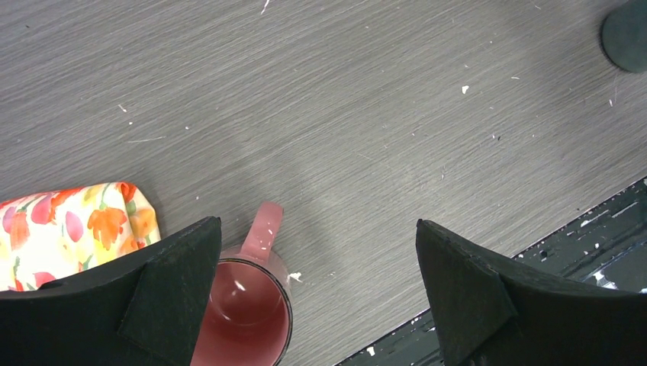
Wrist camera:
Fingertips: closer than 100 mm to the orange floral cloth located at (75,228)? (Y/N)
N
